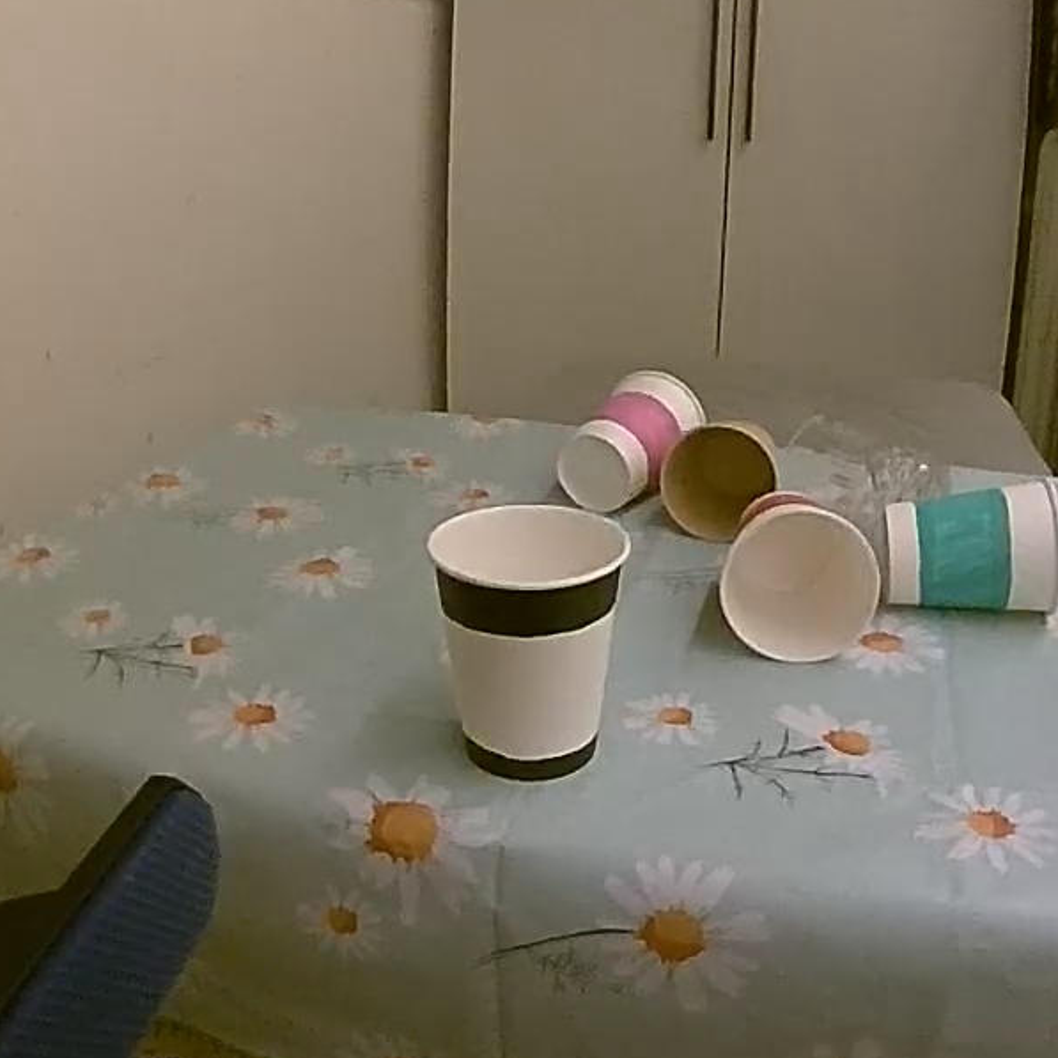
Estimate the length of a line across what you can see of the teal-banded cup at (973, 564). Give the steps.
Physical span ≈ 6.1 cm
Edges: (973, 490), (973, 608)
Span in the image = 608 − 490 = 118 px
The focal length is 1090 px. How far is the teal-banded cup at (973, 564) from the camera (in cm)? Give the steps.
Depth = focal length × physical span / span in the image = 1090 × 6.1 / 118 = 56.3 cm
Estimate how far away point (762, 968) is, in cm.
35.5
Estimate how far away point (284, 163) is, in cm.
140.6
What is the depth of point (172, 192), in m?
1.171
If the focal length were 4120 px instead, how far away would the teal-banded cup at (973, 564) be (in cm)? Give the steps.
Depth = focal length × physical span / span in the image = 4120 × 6.1 / 118 = 213.0 cm
